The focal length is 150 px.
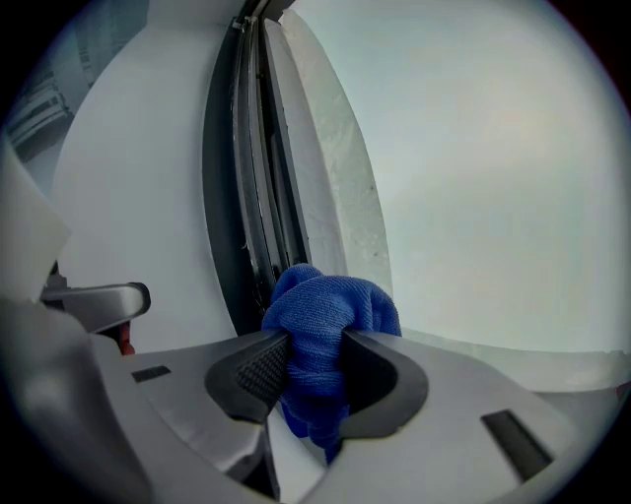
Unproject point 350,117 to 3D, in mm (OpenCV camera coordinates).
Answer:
(35, -141, 122)

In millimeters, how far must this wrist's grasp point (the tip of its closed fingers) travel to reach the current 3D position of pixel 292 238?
82

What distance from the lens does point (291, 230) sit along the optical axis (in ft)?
0.490

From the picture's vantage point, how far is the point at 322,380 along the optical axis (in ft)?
0.260

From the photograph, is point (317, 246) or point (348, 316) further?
point (317, 246)

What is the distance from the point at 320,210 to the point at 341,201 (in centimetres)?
2.5

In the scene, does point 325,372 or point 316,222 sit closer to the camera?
point 325,372

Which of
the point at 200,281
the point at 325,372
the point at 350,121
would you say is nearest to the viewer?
the point at 325,372

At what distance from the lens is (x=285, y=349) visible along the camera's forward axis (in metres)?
0.085

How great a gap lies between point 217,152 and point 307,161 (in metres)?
0.110

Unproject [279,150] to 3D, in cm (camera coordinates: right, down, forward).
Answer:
(-4.0, -11.0, 13.9)

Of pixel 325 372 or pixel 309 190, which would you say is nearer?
pixel 325 372

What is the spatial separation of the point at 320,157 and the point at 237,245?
0.141 meters

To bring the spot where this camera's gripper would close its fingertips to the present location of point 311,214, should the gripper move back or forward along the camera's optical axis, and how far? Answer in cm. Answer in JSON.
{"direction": "forward", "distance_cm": 4.9}

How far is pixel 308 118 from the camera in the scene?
0.504ft

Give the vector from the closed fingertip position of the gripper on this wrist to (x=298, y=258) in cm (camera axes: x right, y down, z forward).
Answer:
(-1.2, -4.7, 4.6)

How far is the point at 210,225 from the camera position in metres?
0.155

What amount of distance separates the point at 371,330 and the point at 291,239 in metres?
0.108

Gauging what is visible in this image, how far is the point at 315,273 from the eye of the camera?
11.8 cm

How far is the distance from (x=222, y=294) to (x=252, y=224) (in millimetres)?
101

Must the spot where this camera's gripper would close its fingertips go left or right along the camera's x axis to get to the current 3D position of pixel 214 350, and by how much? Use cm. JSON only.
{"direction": "left", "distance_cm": 4.3}

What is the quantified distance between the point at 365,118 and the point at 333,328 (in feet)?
0.644

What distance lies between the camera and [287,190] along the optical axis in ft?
0.471

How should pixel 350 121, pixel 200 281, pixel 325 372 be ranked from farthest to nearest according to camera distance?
pixel 200 281, pixel 350 121, pixel 325 372

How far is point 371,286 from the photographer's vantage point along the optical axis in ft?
0.336

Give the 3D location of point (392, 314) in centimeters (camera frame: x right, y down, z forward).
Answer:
(6.0, 4.9, 10.5)

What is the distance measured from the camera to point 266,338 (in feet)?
0.257
